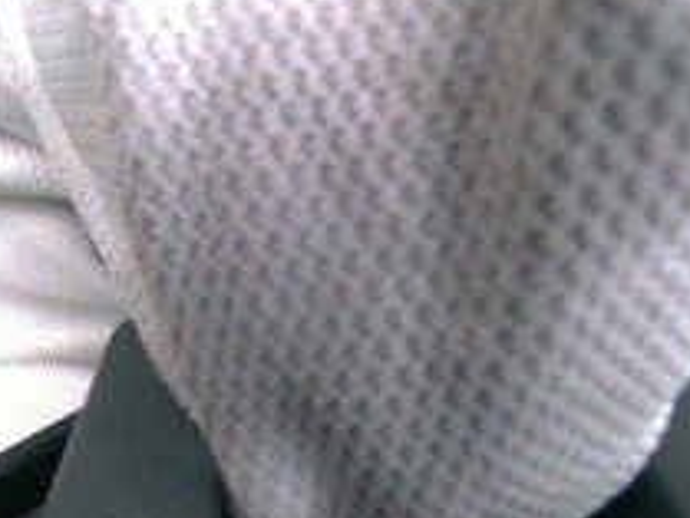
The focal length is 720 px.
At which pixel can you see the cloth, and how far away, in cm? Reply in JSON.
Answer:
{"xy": [407, 212], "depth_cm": 5.8}

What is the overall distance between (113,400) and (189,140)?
2.9cm

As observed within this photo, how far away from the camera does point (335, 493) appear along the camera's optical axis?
0.07 meters

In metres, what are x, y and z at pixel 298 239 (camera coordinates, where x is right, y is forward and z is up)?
(-0.004, 0.059, 0.002)

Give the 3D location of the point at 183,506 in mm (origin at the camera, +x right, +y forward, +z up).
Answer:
(-14, 59, -21)

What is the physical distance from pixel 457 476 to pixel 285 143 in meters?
0.03

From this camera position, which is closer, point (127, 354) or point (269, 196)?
point (269, 196)

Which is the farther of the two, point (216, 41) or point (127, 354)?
point (127, 354)

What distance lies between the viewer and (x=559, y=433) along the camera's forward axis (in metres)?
0.06

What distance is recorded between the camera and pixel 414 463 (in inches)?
2.48

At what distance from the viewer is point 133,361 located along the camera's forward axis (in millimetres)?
77

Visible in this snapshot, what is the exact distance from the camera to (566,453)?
63mm

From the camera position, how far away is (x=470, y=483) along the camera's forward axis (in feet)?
0.21

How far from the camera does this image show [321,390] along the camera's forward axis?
0.06m

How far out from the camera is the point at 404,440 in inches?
2.45
